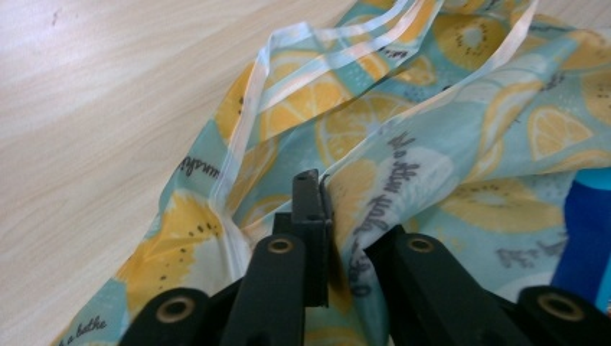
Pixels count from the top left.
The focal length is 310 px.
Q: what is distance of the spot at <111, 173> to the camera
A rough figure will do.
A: ~18 cm
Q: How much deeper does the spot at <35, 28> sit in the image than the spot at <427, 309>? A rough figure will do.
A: ~15 cm
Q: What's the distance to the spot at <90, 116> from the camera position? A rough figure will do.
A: ~19 cm
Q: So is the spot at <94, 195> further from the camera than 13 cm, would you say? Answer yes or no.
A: yes
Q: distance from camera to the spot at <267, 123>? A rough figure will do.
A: ~17 cm
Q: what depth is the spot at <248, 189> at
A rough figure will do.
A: ~16 cm
